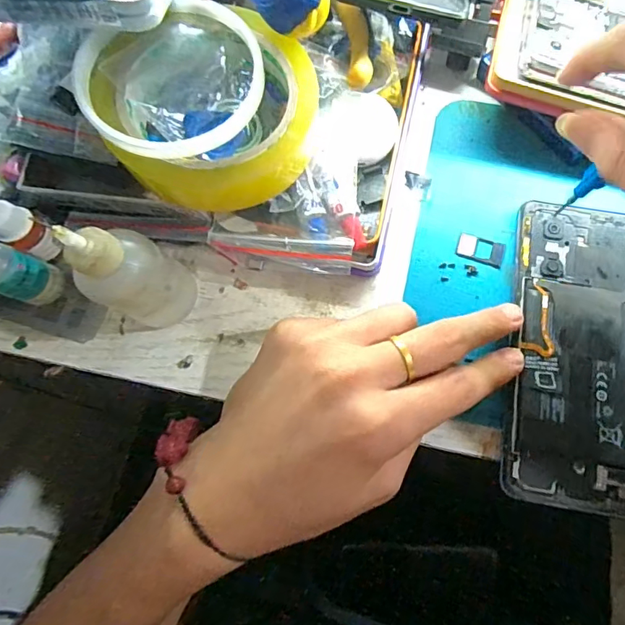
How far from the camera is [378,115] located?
0.284 m

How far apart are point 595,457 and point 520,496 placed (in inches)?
1.66

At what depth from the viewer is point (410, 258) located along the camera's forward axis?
0.929 ft

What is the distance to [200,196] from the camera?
26.4cm

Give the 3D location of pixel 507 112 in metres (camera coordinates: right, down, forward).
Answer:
(0.126, -0.130, 0.293)

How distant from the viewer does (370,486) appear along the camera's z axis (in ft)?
0.749

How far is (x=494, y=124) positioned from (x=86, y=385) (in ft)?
2.405

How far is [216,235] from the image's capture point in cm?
27.9

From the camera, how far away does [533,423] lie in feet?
0.812

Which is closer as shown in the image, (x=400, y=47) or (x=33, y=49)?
(x=33, y=49)

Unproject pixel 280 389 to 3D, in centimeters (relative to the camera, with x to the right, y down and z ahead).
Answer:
(-1.3, 3.3, 23.4)

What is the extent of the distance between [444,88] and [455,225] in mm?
102

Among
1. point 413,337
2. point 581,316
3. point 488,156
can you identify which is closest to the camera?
point 413,337

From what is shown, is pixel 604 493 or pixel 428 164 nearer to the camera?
pixel 604 493

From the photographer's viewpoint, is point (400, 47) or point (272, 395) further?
point (400, 47)

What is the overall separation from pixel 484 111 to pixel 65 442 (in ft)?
2.537

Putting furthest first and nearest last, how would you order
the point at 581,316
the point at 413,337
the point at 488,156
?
the point at 488,156
the point at 581,316
the point at 413,337

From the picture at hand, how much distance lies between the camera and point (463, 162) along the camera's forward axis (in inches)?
11.50

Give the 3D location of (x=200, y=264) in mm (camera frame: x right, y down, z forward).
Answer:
(-64, -30, 303)

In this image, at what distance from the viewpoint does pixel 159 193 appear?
0.861 feet

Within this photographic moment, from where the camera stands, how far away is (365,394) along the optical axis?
0.691 feet

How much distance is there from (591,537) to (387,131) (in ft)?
1.389

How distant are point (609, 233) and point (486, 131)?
100mm
